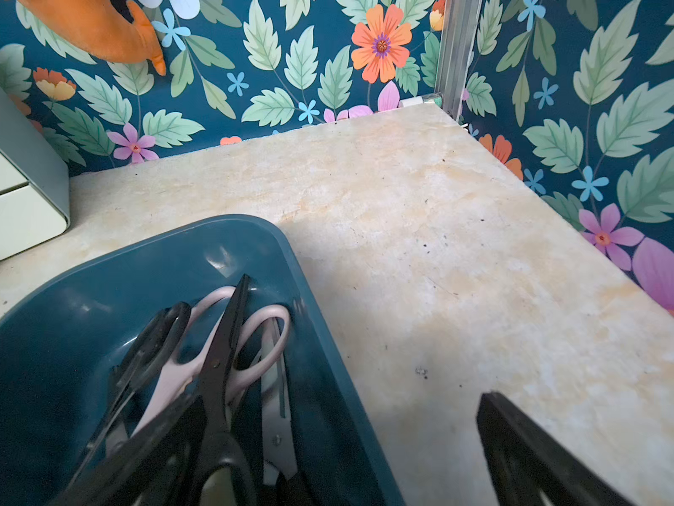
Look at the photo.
The estimated depth of the storage box at <19, 395> from the camera is 14.8cm.
The scissors at <217, 372> has a depth from the camera of 15.3cm.
The point at <670, 329> is at a depth of 18.0cm.
The distance of the storage box at <19, 395> from the scissors at <217, 372> is about 10.3cm.
